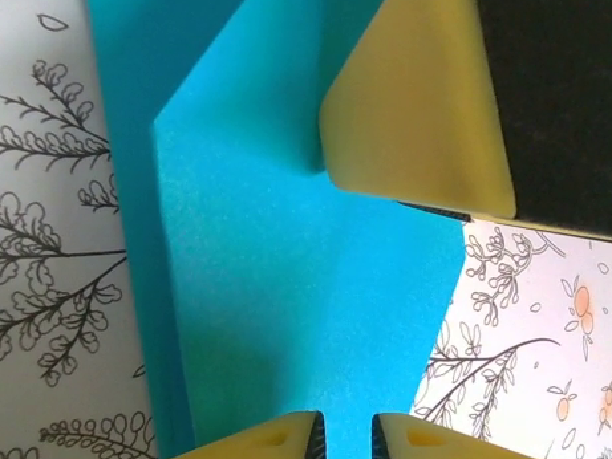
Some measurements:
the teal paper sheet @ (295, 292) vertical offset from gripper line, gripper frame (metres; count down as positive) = -0.014
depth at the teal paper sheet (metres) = 0.111
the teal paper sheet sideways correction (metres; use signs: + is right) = -0.011
